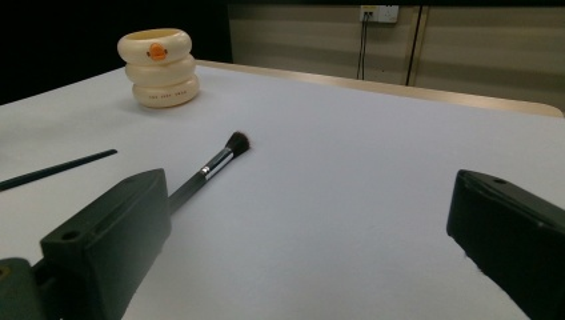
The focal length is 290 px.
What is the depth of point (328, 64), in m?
1.595
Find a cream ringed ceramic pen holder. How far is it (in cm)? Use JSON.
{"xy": [153, 50], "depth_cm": 38.4}
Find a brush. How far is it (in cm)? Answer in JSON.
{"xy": [236, 147], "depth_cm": 31.2}
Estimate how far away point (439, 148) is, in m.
0.307
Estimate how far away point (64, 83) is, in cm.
86.5
